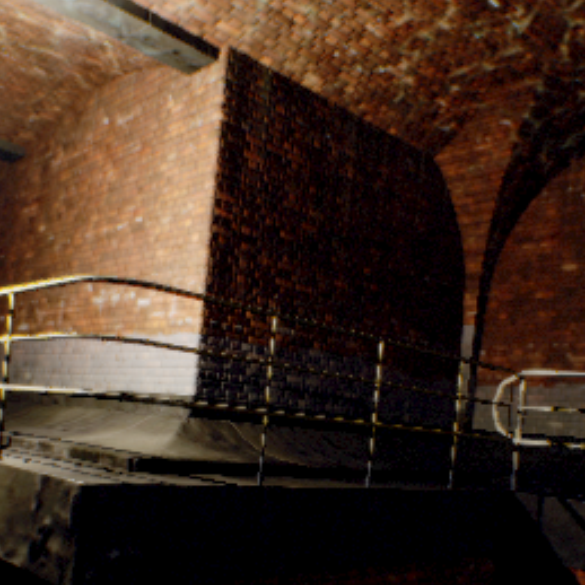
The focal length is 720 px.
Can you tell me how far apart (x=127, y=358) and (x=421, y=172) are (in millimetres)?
4843

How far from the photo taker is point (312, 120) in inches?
360

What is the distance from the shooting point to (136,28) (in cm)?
789

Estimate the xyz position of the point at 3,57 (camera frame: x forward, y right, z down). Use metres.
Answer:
(9.93, -3.63, -2.84)

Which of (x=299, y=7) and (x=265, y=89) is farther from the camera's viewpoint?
(x=265, y=89)

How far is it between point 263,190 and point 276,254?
71 cm

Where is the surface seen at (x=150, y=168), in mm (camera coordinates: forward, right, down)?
(9098, -1679, -1389)

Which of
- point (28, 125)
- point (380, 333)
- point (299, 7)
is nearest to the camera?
point (299, 7)

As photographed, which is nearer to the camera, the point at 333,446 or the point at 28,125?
the point at 333,446

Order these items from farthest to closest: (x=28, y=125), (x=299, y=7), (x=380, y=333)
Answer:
1. (x=28, y=125)
2. (x=380, y=333)
3. (x=299, y=7)

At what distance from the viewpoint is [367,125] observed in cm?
981

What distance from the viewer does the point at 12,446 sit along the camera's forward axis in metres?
7.23

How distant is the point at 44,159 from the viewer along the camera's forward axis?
11.5 metres

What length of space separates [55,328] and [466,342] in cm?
600

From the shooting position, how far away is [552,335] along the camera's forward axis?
1014 centimetres

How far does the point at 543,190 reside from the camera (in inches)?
425

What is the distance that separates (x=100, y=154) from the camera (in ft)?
33.3

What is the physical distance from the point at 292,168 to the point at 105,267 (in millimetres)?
2731

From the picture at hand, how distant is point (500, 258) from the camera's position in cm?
1107

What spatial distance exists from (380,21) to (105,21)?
278cm

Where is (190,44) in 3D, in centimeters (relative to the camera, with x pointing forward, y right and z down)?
(814, -103, -247)

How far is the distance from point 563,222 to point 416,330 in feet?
8.39

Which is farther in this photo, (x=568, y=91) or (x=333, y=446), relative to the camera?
(x=568, y=91)
